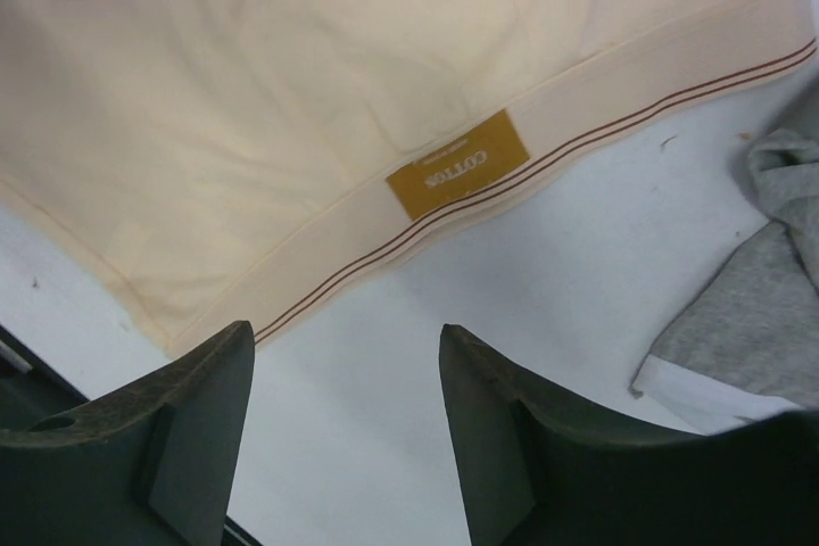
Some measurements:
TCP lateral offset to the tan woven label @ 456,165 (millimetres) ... right 47
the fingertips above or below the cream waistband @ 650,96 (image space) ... below
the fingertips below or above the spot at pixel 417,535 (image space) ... above
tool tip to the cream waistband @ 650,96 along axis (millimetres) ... 97
